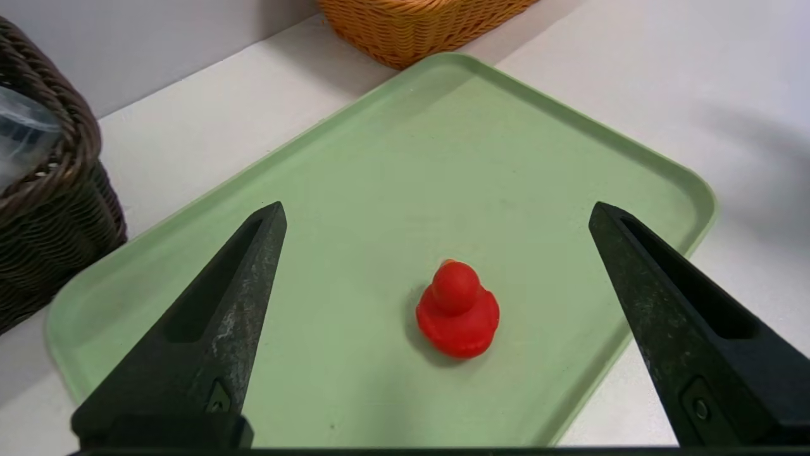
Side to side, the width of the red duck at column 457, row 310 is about 0.044 m.
